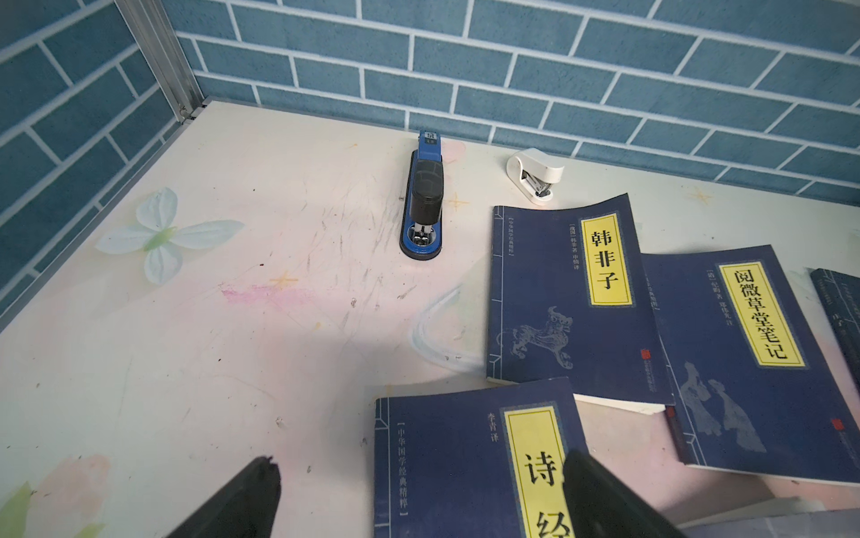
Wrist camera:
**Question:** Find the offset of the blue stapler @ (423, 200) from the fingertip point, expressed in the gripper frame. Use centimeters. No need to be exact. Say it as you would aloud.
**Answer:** Right: zero centimetres / up: four centimetres / forward: nineteen centimetres.

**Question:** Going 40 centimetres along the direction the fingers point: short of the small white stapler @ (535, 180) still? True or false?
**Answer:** False.

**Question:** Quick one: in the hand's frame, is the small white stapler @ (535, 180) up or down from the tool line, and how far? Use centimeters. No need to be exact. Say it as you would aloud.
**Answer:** Up: four centimetres.

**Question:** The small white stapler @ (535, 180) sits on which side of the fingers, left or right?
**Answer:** Right.

